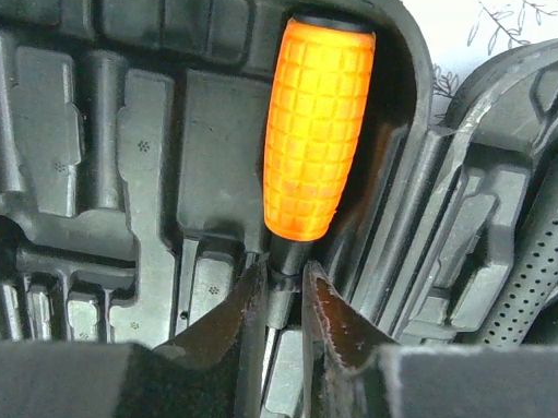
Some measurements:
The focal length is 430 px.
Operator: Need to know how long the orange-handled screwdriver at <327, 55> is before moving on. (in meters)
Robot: I make the orange-handled screwdriver at <327, 55> about 0.077 meters.
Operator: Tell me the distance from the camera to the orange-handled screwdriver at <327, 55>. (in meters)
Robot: Somewhere near 0.103 meters.
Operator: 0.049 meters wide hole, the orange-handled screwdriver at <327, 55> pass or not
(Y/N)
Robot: Y
